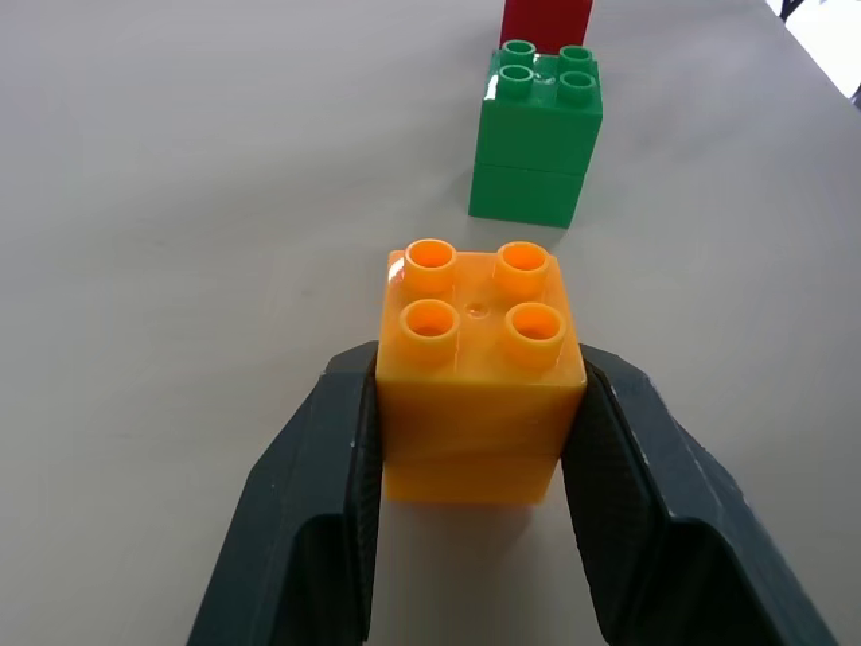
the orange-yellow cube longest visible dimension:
45 millimetres.
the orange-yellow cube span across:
30 millimetres.
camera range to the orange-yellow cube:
77 millimetres.
